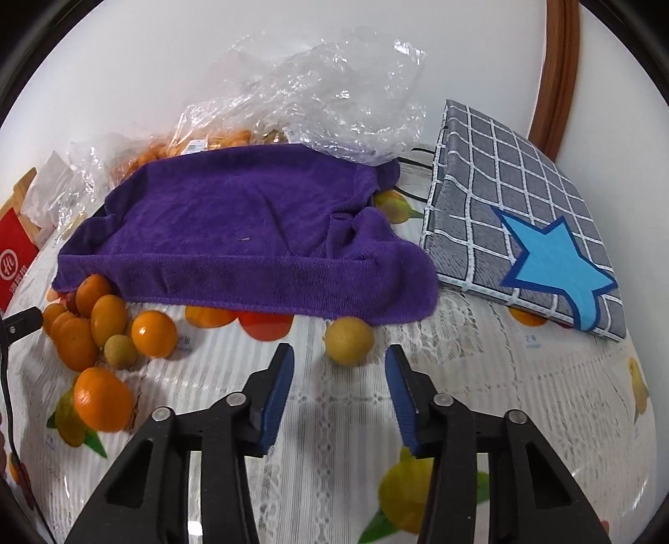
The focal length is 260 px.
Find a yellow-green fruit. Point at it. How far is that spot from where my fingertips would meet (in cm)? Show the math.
Where the fingertips would meet: pixel (341, 356), depth ≈ 12.9 cm
Yellow-green fruit: pixel (349, 337), depth ≈ 13.4 cm
Ahead = object depth − fingertip depth = 13.4 − 12.9 = 0.5 cm
Right of the fingertips ≈ 0.4 cm
Down from the fingertips ≈ -0.9 cm
Distance = √(ahead² + right² + down²) = √(0.5² + 0.4² + (-0.9)²) = 1.1 cm
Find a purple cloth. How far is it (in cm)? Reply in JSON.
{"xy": [275, 229], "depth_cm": 21.1}
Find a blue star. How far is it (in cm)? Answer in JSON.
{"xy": [551, 263], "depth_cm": 17.6}
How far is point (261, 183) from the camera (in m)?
0.27
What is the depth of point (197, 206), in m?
0.25
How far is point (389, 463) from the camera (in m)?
0.11
